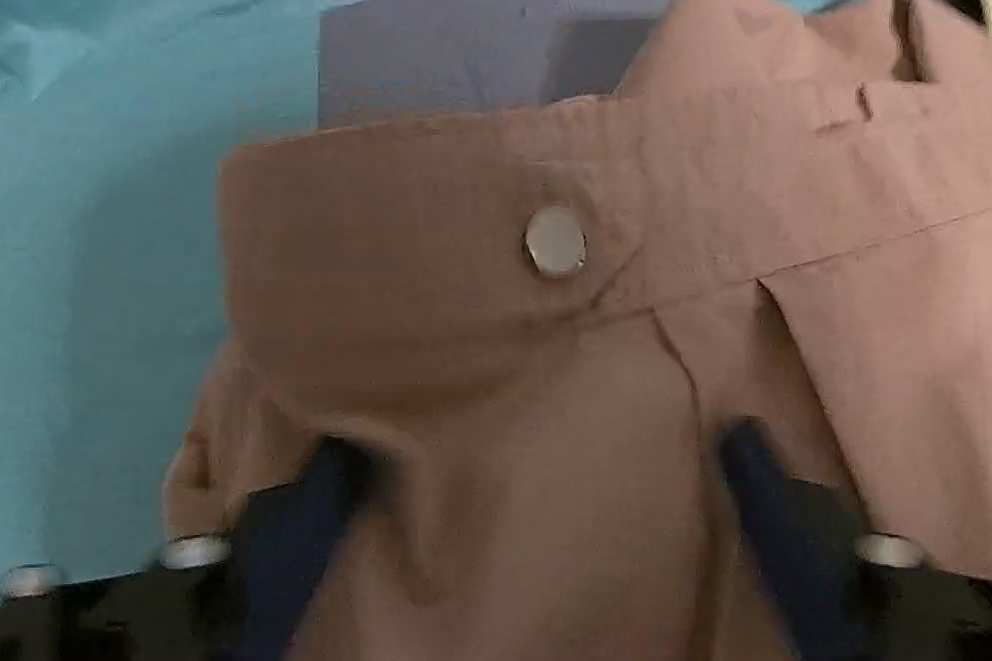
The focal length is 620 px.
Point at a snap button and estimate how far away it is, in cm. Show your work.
Location: (554, 240)
Edges: (540, 208), (570, 276)
Apparent size = √((570 − 540)² + (276 − 208)²) = 74 px
Actual size ≈ 1.4 cm
Depth = focal length × actual size / apparent size = 620 × 1.4 / 74 = 11.7 cm
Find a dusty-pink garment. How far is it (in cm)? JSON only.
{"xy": [887, 249], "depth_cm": 12.8}
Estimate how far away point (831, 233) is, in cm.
12.6
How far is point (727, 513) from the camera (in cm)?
10.2
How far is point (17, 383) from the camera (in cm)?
14.5
